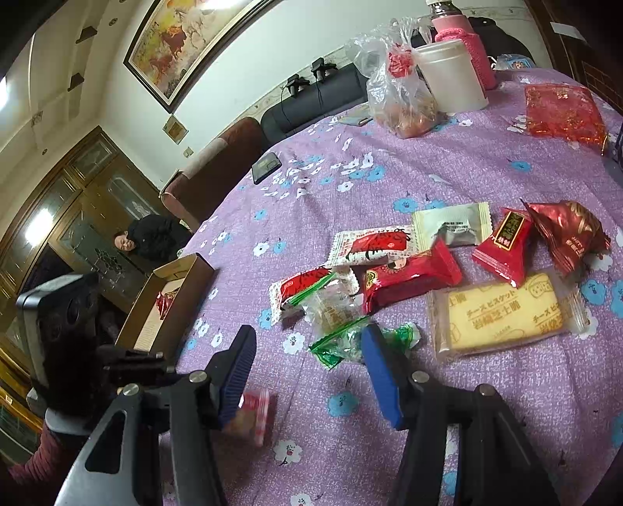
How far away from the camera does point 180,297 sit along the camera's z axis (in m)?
0.286

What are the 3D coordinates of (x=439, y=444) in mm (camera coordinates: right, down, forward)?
(35, 47, 43)

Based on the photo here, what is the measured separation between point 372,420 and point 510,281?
103mm

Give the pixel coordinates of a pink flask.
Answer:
[463,43]

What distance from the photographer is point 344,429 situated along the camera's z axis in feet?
0.357

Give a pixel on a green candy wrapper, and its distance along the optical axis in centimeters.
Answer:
[342,346], 13.5 centimeters

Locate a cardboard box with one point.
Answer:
(171, 296)

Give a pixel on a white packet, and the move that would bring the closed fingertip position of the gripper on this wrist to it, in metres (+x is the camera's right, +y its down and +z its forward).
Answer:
(451, 225), offset (0.090, -0.063, 0.001)

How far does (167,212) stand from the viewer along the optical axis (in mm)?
2937

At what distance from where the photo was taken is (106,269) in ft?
7.302

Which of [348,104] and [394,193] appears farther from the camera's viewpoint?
[348,104]

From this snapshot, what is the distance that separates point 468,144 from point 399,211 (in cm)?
12.0

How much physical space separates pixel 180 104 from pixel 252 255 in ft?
7.834

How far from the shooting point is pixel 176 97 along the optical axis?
1596 mm

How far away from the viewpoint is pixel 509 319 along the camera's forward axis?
0.271 ft

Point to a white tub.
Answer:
(451, 75)

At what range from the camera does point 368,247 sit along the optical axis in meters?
0.167

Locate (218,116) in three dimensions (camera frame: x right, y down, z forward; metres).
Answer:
(-0.807, -1.370, 1.736)

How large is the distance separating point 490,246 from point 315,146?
427 mm

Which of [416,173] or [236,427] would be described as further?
[416,173]

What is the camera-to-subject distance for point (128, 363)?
148mm

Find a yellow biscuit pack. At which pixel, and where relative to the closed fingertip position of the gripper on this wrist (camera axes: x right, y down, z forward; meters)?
[502, 315], offset (0.093, -0.014, -0.043)

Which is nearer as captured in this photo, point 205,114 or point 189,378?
point 189,378
